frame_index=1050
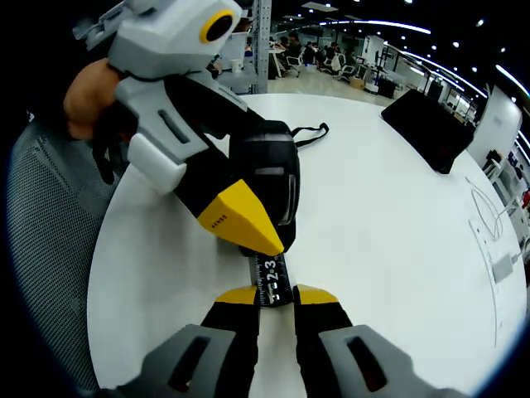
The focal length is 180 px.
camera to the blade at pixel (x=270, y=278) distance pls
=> 11.7 centimeters.
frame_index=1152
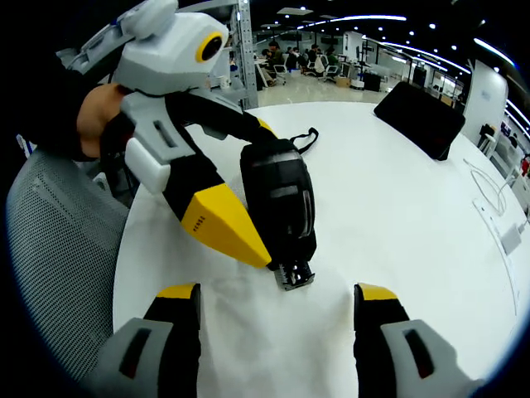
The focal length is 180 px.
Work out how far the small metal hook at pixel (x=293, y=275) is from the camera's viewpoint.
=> 12.5 centimeters.
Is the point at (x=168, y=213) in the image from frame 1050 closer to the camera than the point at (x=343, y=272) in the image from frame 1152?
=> No.
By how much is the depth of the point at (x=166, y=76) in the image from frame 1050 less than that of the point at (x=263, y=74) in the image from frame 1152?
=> 334.4 centimeters.
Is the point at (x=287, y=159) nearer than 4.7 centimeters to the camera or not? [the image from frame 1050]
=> No.
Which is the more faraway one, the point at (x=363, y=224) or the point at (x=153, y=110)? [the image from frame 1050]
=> The point at (x=363, y=224).
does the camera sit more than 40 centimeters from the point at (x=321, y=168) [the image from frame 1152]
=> No.
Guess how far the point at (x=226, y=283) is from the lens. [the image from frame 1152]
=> 13.9 centimeters.
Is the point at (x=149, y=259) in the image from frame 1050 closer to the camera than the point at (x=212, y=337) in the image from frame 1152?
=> No.
